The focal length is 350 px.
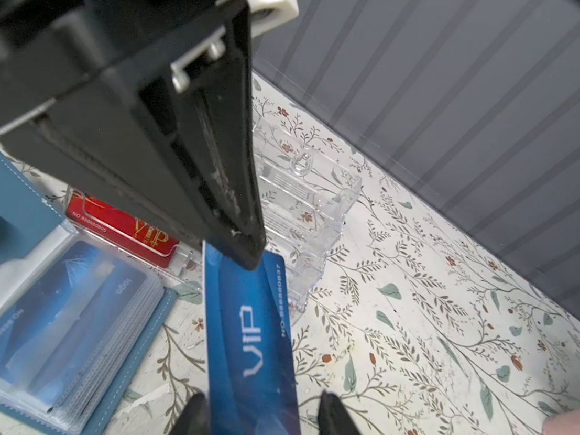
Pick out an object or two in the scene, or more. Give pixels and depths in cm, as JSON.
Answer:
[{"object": "free credit card", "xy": [250, 351], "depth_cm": 10.7}, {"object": "worktop", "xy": [408, 341], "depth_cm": 36.3}, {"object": "sleeved credit card", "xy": [55, 308], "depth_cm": 20.0}]

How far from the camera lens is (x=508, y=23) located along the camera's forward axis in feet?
1.45

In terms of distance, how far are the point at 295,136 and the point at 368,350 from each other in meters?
0.28

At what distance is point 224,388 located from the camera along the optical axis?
0.326 ft

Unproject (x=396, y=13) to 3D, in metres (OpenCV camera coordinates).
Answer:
(0.141, -0.254, 0.478)

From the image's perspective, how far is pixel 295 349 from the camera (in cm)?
29.3

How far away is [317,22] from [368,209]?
10.63 inches

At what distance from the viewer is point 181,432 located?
76mm

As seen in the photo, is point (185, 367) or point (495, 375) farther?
point (495, 375)

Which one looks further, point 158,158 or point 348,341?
point 348,341

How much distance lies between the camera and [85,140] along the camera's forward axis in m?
0.07

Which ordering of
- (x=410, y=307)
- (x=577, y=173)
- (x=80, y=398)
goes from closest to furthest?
(x=80, y=398), (x=410, y=307), (x=577, y=173)

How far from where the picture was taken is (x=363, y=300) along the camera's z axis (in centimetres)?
36.5

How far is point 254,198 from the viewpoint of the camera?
125mm

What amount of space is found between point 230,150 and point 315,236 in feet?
0.90

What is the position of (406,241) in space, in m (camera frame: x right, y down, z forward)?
(0.148, 0.029, 0.467)

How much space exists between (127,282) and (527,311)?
52.2 cm

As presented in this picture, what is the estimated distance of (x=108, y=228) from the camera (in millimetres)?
262
